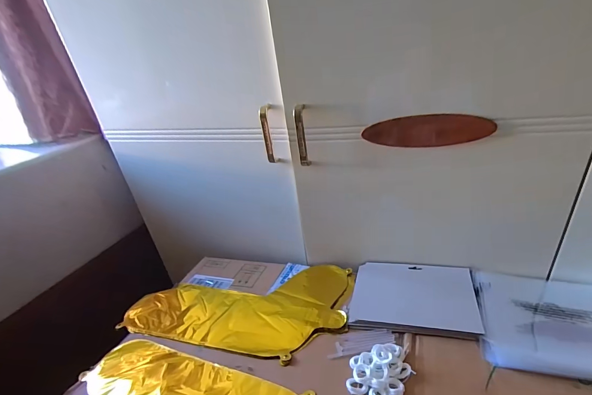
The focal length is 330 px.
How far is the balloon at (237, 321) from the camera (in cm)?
62.4
